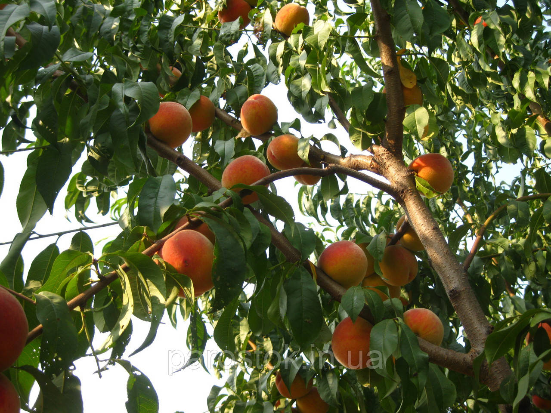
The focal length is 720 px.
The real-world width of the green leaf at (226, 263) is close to 1.4 in.
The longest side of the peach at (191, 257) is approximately 3.0 in.
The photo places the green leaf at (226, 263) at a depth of 30.4 in.
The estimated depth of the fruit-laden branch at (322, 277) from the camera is 40.2 in.
